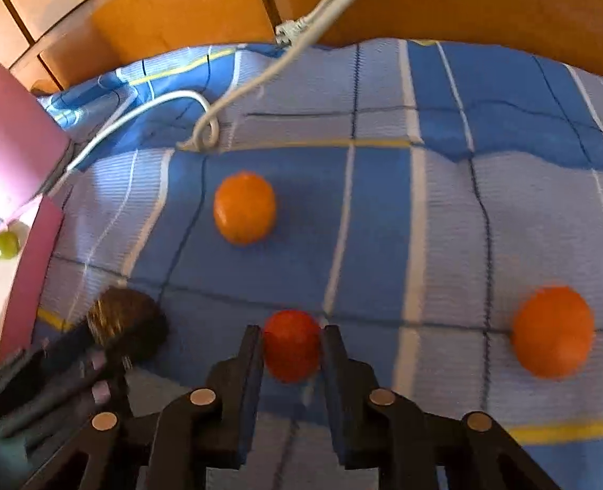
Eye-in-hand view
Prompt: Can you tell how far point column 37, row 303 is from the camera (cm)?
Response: It's 18.9 cm away.

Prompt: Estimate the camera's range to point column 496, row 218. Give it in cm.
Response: Approximately 14.8 cm.

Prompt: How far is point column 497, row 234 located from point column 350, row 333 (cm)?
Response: They're about 9.0 cm apart.

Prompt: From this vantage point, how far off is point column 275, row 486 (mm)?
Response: Looks like 107 mm.

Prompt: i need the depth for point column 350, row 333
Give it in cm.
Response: About 14.1 cm.

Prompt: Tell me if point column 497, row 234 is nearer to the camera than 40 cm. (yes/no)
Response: yes

